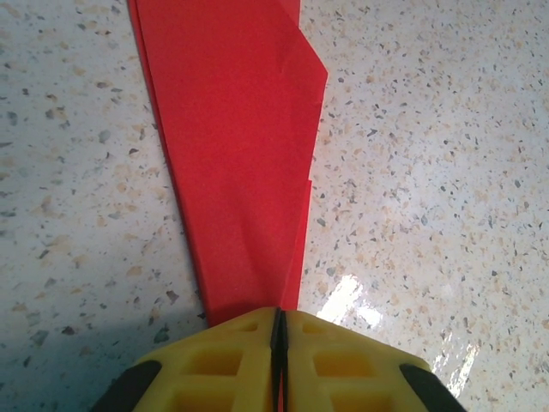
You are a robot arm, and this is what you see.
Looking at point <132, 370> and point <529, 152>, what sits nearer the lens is point <132, 370>.
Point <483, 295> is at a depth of 13 cm.
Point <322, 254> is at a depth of 11 cm.
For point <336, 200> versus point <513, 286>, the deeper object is point <513, 286>.
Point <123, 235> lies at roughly 9 cm from the camera.
